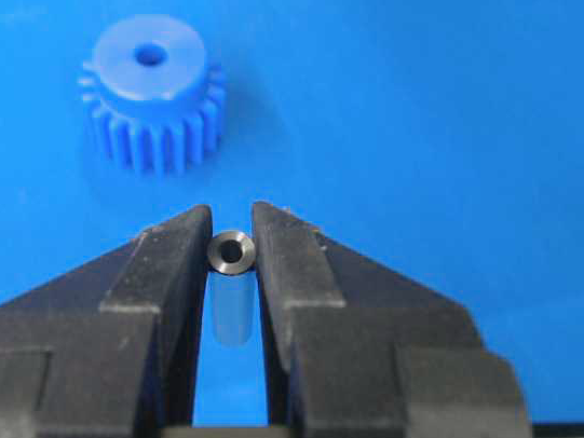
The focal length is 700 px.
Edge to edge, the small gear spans 6.1 centimeters.
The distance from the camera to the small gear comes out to 28.3 centimeters.
